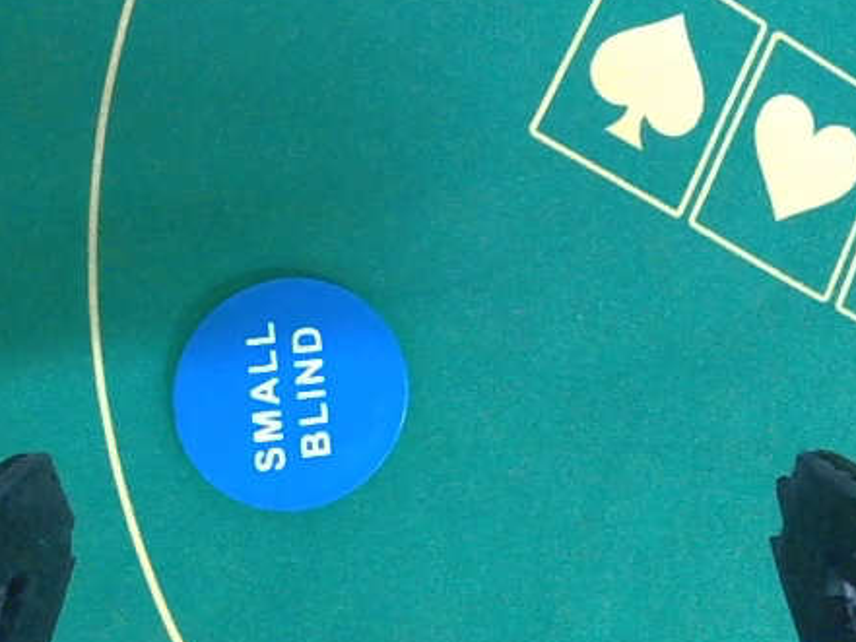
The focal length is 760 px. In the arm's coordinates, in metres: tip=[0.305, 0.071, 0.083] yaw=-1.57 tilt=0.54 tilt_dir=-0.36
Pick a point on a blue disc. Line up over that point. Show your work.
Blue disc: at (292, 371)
Spot straight below the gripper: (356, 410)
Gap right in the image ≈ -0.013 m
Gap up in the image ≈ 0.008 m
Image right, in the arm's axes = (cos(yaw), sin(yaw)) = (cos(-1.57), sin(-1.57)) = (0.001, -1.000)
Image up, in the arm's axes = (-sin(yaw), cos(yaw)) = (1.000, 0.001)
Move = gap right · image right + gap up · image up = -0.013 · (0.001, -1.000) + 0.008 · (1.000, 0.001) = (0.008, 0.013) m
Goal = tip + move = (0.305, 0.071) + (0.008, 0.013) = (0.313, 0.084) m
Length of the move = √(0.008² + 0.013²) = 0.015 m
Lined up before moving (within 0.02 m)? 0.015 < 0.02, so yes
